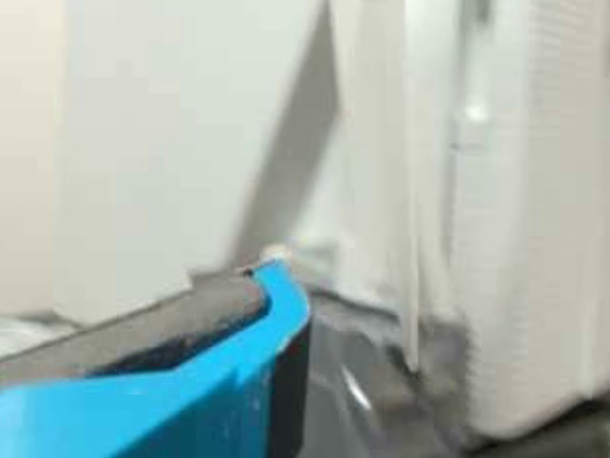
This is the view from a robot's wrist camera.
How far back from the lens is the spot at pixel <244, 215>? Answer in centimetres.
I'd say 59.3 cm.
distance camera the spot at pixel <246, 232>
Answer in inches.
The spot at pixel <246, 232> sits about 23.3 in away.
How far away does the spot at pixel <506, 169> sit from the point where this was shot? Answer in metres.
Looks like 0.504 m.
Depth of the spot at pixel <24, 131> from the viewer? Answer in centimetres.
That's 102.0 cm.
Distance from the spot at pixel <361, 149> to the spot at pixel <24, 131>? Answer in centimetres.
It comes to 64.8 cm.
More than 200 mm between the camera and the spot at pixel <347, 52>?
yes
